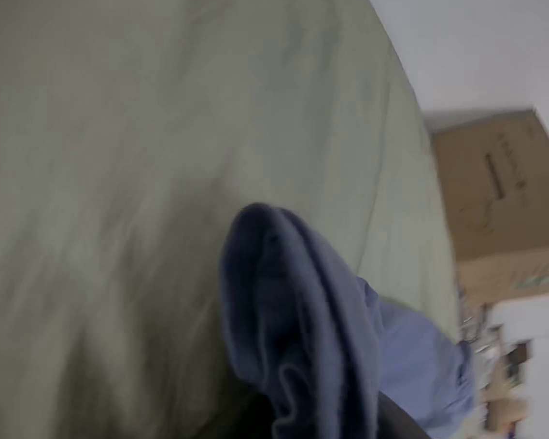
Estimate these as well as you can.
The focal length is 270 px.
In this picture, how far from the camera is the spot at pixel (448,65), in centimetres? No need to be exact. approx. 73 cm
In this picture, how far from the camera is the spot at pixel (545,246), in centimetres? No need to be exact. approx. 51 cm
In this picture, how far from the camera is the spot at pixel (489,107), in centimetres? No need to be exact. approx. 80 cm
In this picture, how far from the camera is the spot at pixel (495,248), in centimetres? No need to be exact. approx. 62 cm
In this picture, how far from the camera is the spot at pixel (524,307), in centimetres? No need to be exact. approx. 203 cm
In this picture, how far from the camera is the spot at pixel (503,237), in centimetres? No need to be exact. approx. 62 cm
